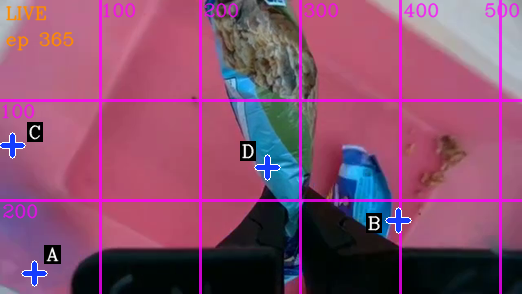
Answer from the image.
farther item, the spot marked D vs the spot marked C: the spot marked C
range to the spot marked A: 18 cm
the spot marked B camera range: 19 cm
